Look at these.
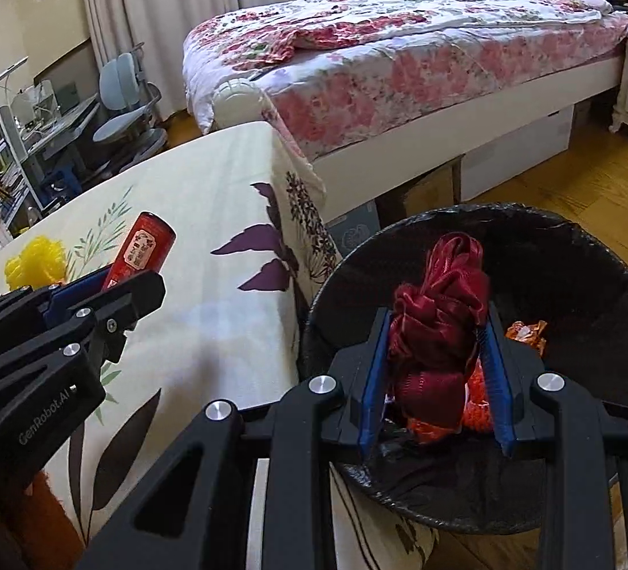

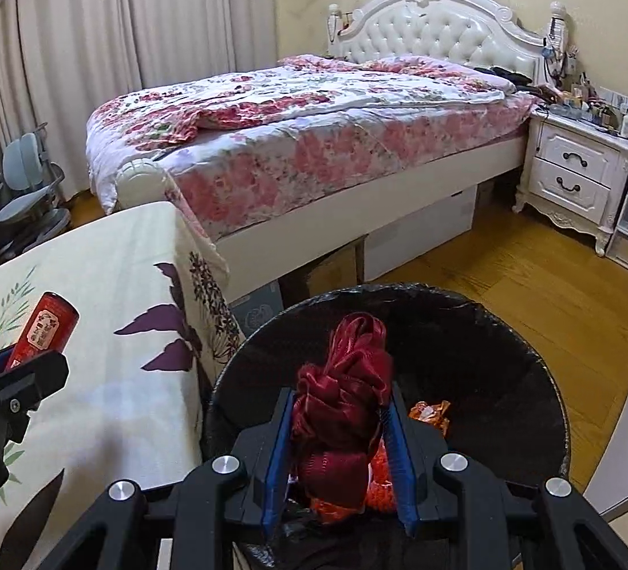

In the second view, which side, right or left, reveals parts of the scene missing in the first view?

right

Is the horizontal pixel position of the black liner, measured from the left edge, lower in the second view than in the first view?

yes

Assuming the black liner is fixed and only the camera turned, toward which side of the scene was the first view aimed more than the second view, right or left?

left

